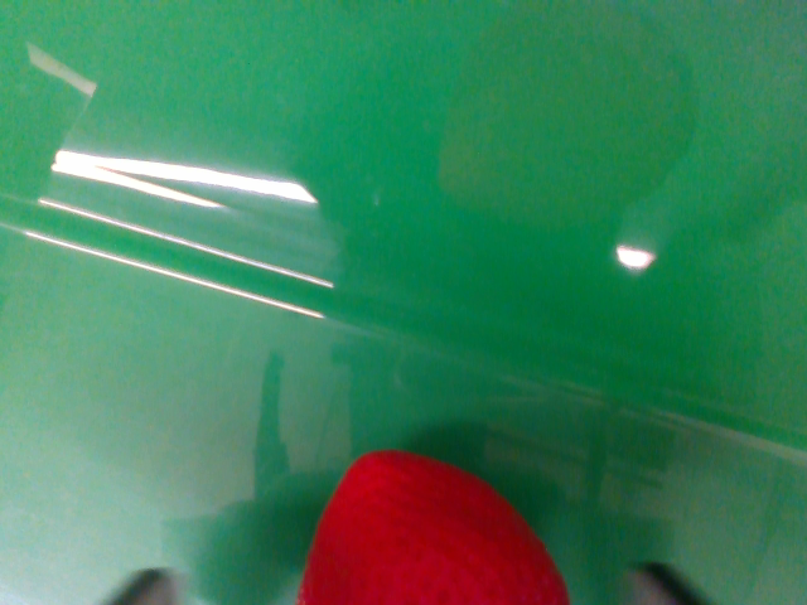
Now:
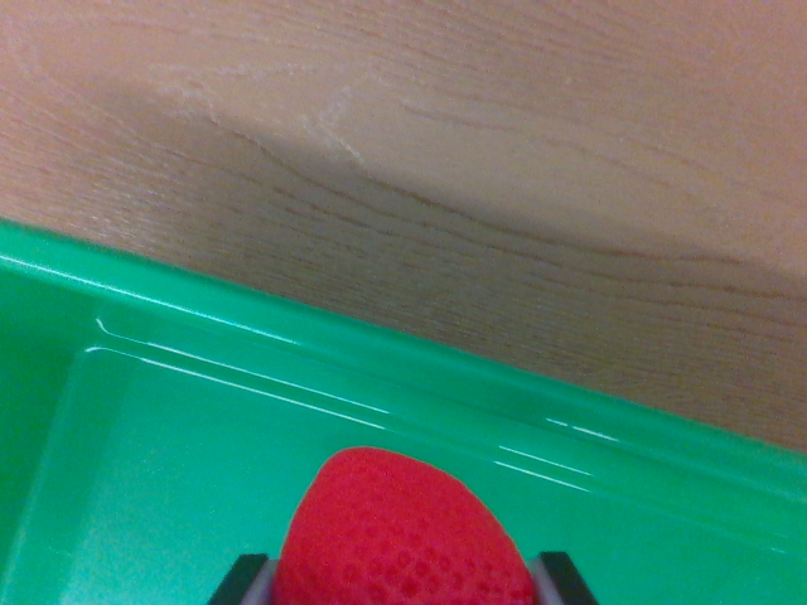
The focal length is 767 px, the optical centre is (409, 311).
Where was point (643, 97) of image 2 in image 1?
out of view
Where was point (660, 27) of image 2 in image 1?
out of view
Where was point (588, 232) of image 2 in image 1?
out of view
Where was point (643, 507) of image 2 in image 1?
out of view
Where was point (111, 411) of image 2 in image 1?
out of view
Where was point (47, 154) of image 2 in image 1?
out of view
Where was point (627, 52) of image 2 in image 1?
out of view
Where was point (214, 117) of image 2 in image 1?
out of view
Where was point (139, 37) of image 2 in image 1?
out of view
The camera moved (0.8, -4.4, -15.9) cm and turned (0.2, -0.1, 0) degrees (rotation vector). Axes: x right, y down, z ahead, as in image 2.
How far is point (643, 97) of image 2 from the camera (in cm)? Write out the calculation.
Match in image 1: out of view, so can't triangulate
Depth ~ 32.9 cm
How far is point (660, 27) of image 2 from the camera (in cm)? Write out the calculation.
Match in image 1: out of view, so can't triangulate
Depth ~ 33.1 cm
